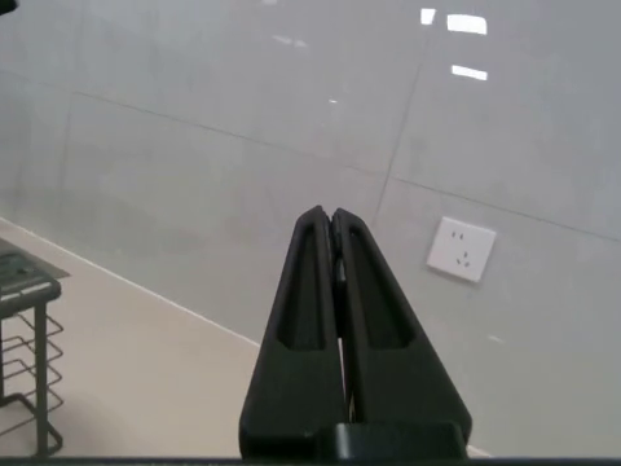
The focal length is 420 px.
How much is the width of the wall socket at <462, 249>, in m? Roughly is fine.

0.09 m

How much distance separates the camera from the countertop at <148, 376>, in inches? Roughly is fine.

24 in

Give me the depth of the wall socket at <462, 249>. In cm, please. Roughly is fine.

68 cm

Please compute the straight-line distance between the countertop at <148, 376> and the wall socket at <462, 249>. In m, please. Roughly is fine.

0.52 m

